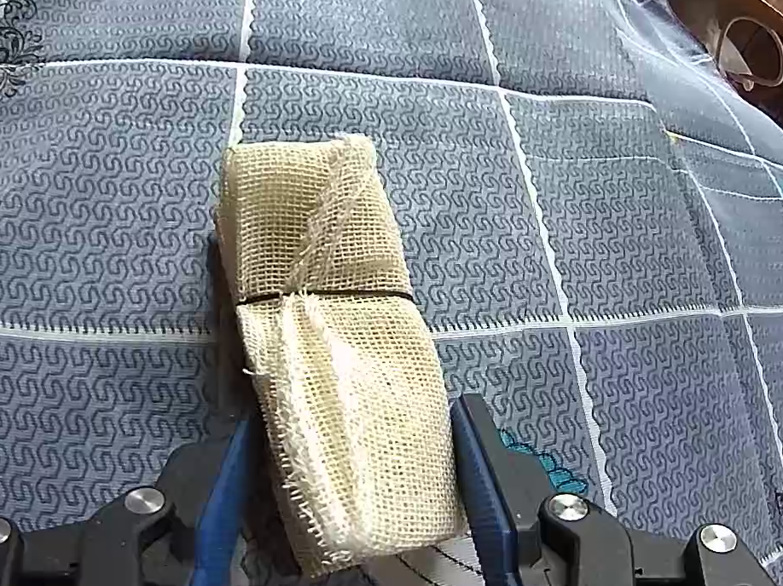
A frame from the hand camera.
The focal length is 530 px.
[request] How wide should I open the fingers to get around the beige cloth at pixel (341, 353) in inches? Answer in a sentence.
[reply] Measured across, the beige cloth at pixel (341, 353) comes to 1.6 in.
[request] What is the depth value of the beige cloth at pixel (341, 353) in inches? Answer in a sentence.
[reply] From where the picture was taken, the beige cloth at pixel (341, 353) is about 4.3 in away.
